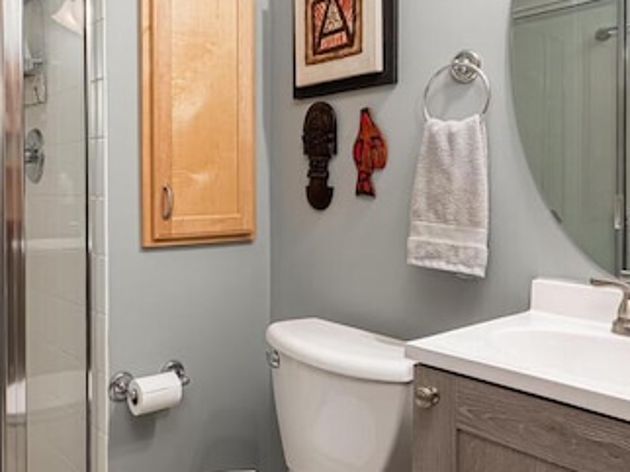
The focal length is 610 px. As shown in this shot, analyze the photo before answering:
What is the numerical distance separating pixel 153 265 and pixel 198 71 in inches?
22.5

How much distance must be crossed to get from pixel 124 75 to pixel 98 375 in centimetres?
82

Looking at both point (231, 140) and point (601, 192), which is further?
point (231, 140)

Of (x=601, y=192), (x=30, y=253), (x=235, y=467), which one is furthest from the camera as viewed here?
(x=235, y=467)

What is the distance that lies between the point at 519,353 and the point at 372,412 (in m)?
0.35

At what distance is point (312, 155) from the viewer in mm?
1777

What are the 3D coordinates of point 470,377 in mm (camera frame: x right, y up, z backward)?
(238, -217, -1008)

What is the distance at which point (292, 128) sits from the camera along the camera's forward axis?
1.87 meters

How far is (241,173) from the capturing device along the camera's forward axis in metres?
1.85

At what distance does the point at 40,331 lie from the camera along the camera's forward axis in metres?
1.60

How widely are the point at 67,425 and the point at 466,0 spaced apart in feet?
4.95

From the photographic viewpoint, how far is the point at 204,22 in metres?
1.72

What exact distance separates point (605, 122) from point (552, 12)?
0.25 meters

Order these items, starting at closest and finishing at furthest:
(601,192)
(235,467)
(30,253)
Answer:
1. (601,192)
2. (30,253)
3. (235,467)

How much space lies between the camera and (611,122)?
49.1 inches

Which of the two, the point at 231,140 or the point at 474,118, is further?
the point at 231,140

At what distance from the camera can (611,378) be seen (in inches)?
45.5

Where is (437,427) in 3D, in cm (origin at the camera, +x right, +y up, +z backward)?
(19, -31, -106)

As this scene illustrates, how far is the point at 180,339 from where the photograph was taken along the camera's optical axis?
5.78ft

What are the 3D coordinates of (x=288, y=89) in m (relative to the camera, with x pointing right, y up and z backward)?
(-0.09, 0.46, -1.86)

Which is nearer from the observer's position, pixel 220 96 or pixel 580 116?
pixel 580 116

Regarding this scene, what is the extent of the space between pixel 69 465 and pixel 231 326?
1.95ft

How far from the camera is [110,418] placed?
1626 millimetres
